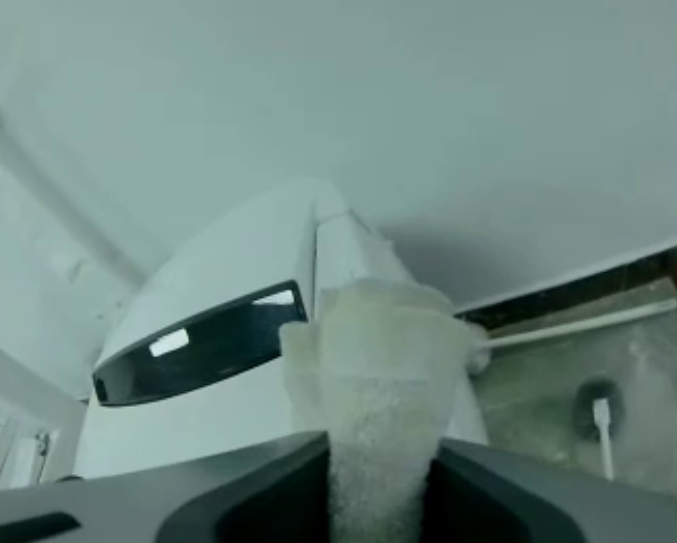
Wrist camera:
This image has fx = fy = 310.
What is the distance between the spot at (359, 320) and the spot at (394, 69), measured point to point, in inches? Round it. -> Approximately 14 inches.
Need to know the nearer one: the spot at (508, 34) or the spot at (578, 204). -> The spot at (508, 34).
What is the true 3D distance from the spot at (119, 247) to the spot at (502, 30), in inches? Round it. -> Approximately 29 inches.
What distance separates the spot at (578, 204) from the spot at (508, 34), in inches? Round it. -> Approximately 11 inches.
which is nearer, the spot at (394, 69) or the spot at (442, 481) -> The spot at (442, 481).
